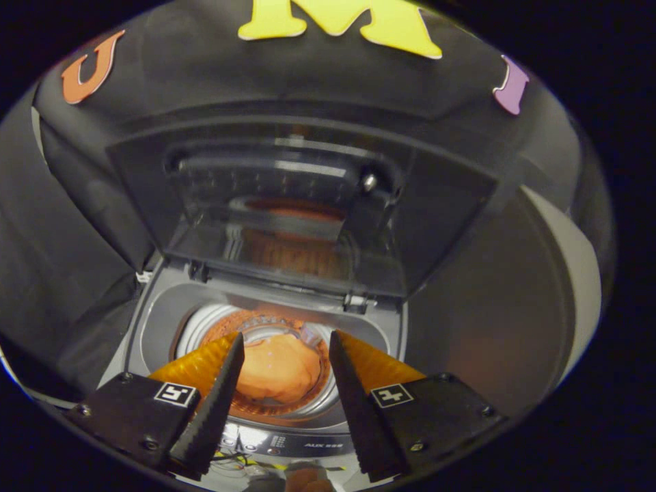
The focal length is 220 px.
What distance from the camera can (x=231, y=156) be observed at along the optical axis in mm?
145

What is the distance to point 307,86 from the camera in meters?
0.29

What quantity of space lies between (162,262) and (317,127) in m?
0.30

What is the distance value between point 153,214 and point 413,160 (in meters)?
0.29

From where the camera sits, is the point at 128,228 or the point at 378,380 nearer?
the point at 378,380

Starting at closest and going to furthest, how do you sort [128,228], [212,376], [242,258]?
1. [212,376]
2. [242,258]
3. [128,228]

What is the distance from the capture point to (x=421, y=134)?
0.38 meters

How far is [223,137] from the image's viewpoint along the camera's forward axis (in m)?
0.13

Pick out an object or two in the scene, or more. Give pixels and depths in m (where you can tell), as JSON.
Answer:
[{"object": "small grey top-loading washing machine", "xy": [158, 320], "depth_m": 0.234}, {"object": "orange garment", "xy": [277, 373]}]

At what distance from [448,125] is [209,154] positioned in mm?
459

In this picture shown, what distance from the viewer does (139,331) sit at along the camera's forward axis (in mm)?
199

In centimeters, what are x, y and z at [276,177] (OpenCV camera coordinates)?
(-3.8, -6.1, 16.0)

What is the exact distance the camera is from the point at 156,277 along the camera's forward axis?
0.25 metres

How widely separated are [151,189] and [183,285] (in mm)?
165

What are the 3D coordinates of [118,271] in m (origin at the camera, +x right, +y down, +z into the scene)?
(-0.941, 0.136, 0.651)

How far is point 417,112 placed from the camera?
328mm

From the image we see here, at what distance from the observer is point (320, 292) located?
0.914 ft

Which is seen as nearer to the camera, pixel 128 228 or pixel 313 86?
pixel 313 86
